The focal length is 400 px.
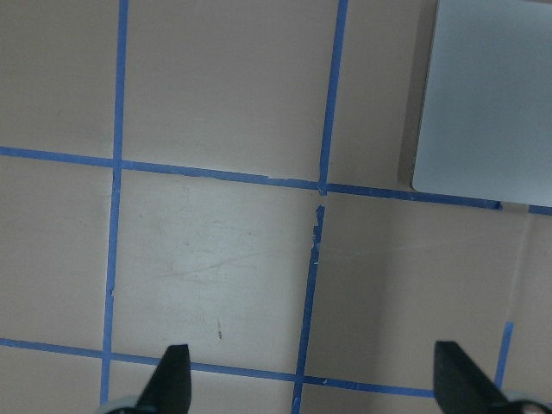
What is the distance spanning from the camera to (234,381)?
1.639ft

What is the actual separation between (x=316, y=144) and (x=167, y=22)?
0.213 metres

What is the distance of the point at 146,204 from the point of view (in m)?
0.472

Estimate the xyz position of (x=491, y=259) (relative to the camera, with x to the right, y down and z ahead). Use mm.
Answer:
(249, 59, 468)

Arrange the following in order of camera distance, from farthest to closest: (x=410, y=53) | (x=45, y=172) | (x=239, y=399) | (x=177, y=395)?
(x=239, y=399) > (x=45, y=172) > (x=410, y=53) > (x=177, y=395)

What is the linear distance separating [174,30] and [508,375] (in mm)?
567

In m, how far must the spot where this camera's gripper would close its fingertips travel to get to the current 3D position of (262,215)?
0.315

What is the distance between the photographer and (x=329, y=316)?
48.4 centimetres

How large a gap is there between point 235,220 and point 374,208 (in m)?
0.163

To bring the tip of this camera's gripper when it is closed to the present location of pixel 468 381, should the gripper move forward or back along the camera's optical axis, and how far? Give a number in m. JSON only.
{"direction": "back", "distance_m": 0.042}

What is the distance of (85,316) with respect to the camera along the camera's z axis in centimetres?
49.4

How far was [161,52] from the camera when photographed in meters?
0.447

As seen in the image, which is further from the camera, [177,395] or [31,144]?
[31,144]

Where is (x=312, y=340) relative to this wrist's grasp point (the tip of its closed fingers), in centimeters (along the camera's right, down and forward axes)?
(3.0, 10.4, 32.9)

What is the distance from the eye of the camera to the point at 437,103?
1.437ft

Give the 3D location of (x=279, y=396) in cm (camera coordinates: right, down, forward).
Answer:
(0.1, 23.5, 50.1)

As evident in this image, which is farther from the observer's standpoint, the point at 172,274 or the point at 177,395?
the point at 172,274

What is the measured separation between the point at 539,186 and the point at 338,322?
276 millimetres

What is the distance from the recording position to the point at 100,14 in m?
0.443

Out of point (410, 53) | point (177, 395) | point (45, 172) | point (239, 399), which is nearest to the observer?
point (177, 395)

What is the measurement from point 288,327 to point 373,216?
0.554 ft

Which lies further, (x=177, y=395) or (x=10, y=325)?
(x=10, y=325)

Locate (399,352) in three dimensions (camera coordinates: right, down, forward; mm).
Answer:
(148, 175, 488)

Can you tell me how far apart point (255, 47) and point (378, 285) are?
308 millimetres

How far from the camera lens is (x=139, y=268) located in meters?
0.483

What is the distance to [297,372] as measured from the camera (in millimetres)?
495

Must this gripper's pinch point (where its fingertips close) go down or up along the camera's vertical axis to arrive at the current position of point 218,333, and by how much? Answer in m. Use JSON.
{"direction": "down", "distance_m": 0.096}
